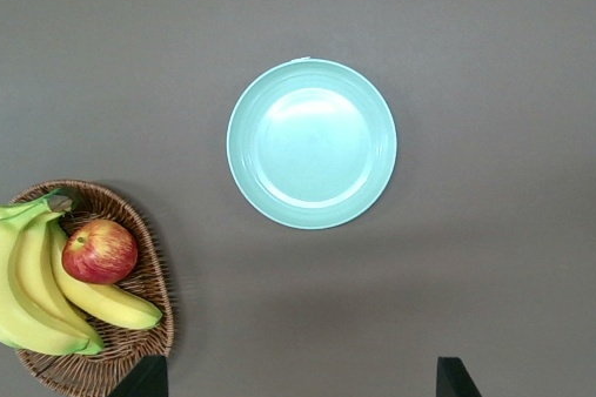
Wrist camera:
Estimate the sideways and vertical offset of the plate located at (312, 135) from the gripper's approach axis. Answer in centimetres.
Left: 1.5 centimetres; up: 9.8 centimetres.
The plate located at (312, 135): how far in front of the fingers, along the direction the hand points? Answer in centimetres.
Approx. 39.2 centimetres.
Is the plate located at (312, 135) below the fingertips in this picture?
No.
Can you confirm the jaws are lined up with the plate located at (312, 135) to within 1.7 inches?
no
